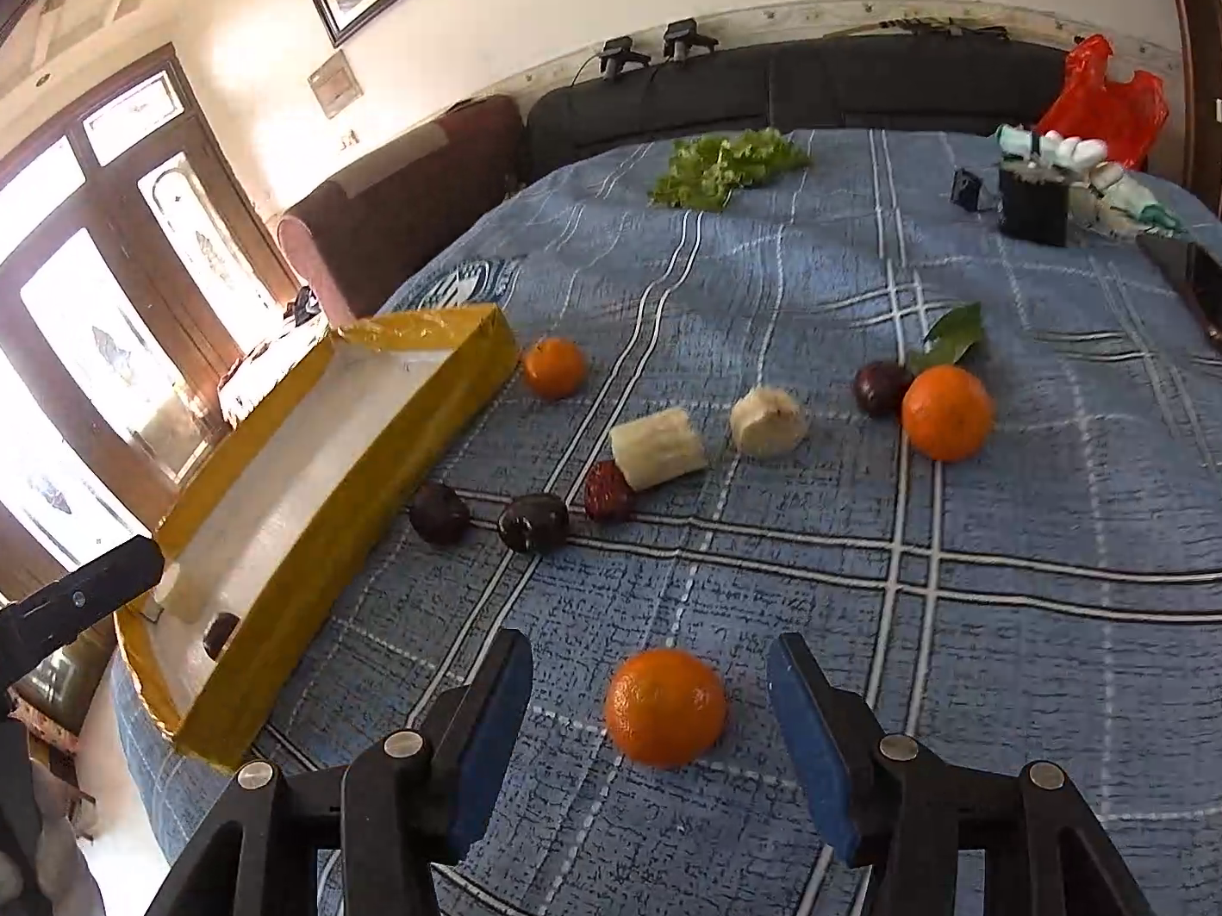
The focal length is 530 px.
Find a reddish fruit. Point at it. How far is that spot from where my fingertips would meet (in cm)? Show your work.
Where the fingertips would meet: at (651, 650), depth ≈ 12.9 cm
Reddish fruit: at (607, 489), depth ≈ 21.0 cm
Ahead = object depth − fingertip depth = 21.0 − 12.9 = 8.1 cm
Right of the fingertips ≈ -1.7 cm
Down from the fingertips ≈ -4.3 cm
Distance = √(ahead² + right² + down²) = √(8.1² + (-1.7)² + (-4.3)²) = 9.3 cm
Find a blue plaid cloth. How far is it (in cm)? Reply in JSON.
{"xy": [1043, 445], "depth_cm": 17.4}
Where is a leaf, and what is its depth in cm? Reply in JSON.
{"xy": [952, 333], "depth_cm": 20.7}
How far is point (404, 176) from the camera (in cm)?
118.7
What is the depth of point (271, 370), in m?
1.760
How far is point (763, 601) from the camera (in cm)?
17.4
